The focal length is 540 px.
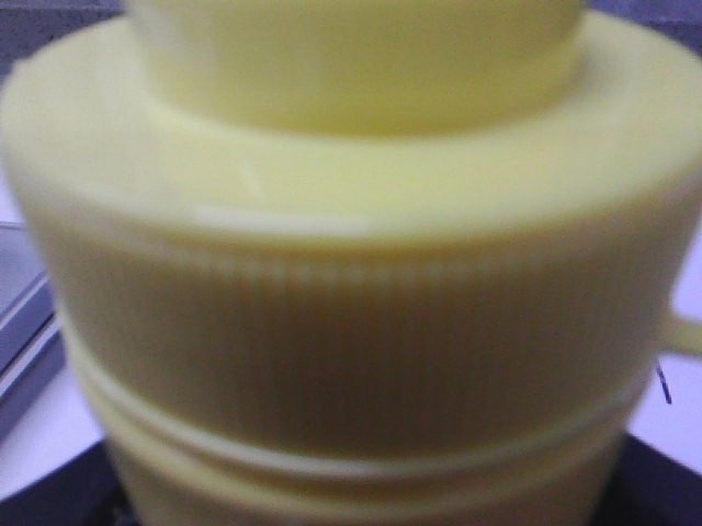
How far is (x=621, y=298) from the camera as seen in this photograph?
0.375 feet

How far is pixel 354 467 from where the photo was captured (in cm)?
6.6

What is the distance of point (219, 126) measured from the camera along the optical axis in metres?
0.137

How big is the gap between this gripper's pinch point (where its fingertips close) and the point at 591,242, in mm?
64

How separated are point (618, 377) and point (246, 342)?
76 mm

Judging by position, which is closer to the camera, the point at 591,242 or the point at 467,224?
the point at 467,224

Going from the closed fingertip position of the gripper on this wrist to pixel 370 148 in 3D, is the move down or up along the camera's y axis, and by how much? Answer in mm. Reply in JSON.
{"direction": "up", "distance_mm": 50}

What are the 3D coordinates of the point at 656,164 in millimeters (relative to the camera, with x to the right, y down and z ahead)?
(55, -15, 97)

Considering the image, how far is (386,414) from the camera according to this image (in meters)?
0.065

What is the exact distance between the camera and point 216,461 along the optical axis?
93mm

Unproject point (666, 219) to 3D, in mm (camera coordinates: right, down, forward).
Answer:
(54, -5, 93)

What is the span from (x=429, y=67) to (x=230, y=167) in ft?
0.189

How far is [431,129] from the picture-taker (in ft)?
0.389

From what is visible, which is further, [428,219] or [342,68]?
[342,68]

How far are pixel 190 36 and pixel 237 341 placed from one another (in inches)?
4.28

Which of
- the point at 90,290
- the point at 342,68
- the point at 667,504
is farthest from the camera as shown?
the point at 342,68

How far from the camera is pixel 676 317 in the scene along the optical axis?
251 mm

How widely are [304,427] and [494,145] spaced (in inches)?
3.45

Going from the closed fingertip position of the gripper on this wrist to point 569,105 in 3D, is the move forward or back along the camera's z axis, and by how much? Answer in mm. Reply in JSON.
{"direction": "forward", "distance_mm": 23}

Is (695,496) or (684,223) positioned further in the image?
(684,223)

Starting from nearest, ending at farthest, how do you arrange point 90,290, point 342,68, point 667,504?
point 667,504
point 90,290
point 342,68

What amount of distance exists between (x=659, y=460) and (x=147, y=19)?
15.0cm

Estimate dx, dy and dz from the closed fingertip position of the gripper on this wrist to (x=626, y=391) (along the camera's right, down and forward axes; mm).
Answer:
(58, -1, 3)

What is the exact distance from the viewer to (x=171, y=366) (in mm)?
72

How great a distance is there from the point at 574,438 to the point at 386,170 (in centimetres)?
4.9

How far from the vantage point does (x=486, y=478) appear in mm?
70

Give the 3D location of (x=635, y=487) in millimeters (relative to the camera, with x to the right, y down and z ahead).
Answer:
(35, 29, 67)
